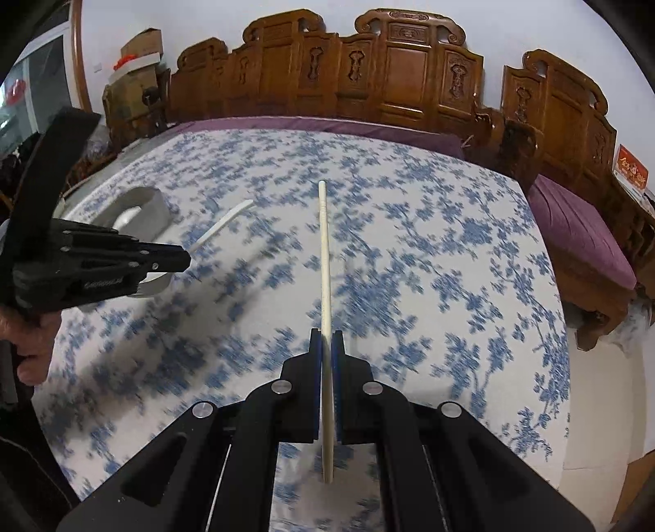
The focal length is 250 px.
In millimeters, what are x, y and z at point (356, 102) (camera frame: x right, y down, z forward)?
(147, -830, 998)

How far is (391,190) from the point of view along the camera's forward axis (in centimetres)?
36.3

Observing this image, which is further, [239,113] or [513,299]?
[239,113]

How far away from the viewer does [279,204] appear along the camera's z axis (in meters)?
0.340

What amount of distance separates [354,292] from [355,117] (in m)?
1.124

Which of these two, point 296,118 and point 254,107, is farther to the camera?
point 254,107

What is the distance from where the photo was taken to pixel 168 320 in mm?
218

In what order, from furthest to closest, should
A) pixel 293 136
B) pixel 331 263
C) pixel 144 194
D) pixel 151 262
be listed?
pixel 293 136 → pixel 144 194 → pixel 331 263 → pixel 151 262

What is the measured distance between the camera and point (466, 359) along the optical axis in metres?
0.187

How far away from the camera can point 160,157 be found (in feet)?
1.861

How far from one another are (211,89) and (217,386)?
182.6 cm

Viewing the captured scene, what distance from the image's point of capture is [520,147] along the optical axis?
0.498 m

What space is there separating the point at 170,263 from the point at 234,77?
1610 millimetres

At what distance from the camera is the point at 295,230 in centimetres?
30.2

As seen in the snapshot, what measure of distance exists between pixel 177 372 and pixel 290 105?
1.369 metres

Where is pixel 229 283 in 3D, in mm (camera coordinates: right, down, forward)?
(-100, 8, 248)

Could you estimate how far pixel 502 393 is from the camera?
16.1 cm

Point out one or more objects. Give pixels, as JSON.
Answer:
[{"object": "purple-cushioned bench", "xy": [581, 237]}, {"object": "cream chopstick", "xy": [324, 246]}, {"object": "fork", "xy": [223, 223]}]
